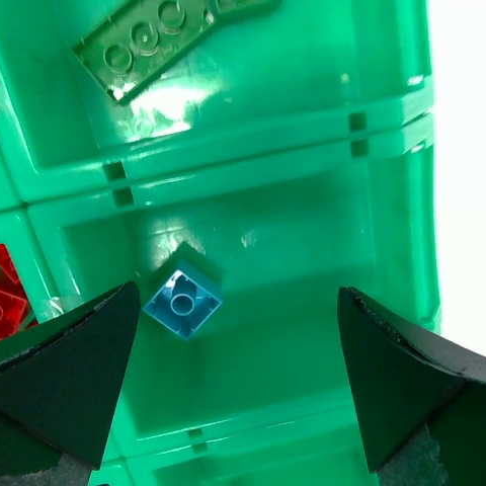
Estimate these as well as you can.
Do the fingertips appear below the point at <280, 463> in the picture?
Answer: No
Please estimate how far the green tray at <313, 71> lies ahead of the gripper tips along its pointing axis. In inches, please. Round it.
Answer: 5 inches
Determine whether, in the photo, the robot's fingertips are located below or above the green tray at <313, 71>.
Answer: Below
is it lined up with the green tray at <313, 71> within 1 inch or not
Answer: No
